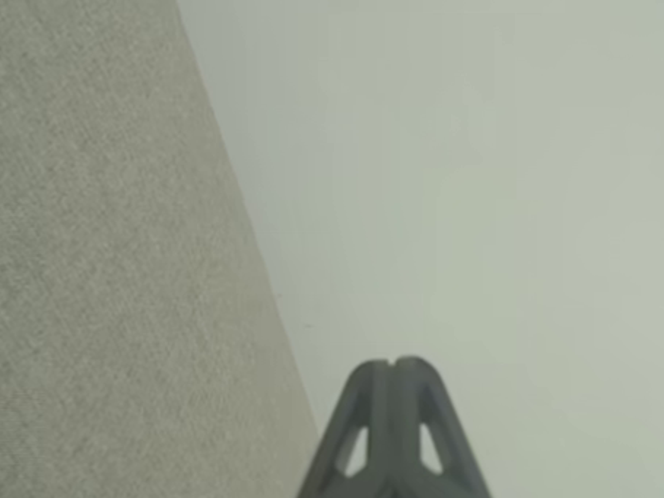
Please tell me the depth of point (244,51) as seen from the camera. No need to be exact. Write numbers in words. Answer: fifty-nine centimetres
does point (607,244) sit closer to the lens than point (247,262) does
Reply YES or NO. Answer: NO
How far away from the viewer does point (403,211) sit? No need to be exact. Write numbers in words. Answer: sixty-four centimetres
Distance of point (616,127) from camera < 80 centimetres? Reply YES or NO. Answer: YES
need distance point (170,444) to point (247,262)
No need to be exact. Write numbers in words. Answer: fourteen centimetres
